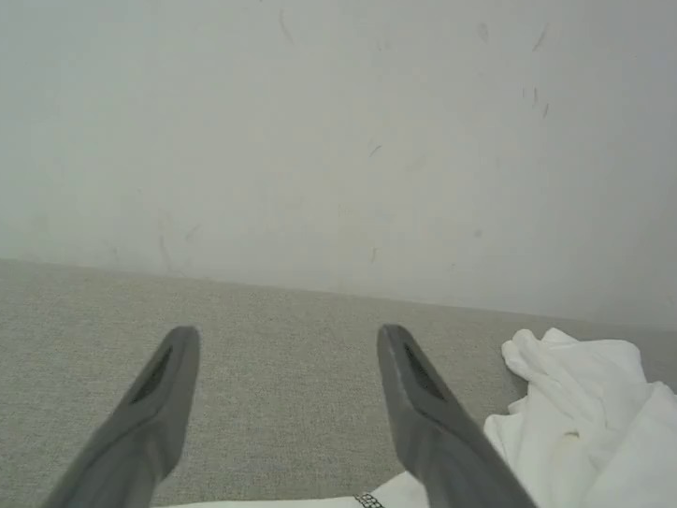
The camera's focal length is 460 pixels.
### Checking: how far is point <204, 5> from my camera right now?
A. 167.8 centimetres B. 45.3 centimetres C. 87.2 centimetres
B. 45.3 centimetres

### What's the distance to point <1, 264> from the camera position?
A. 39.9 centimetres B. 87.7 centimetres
A. 39.9 centimetres

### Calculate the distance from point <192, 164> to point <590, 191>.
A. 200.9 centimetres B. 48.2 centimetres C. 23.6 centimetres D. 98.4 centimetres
B. 48.2 centimetres

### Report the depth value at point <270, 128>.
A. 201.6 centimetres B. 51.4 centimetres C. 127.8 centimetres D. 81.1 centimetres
B. 51.4 centimetres

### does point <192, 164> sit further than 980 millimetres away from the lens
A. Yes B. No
B. No

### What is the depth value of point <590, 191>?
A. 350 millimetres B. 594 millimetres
B. 594 millimetres

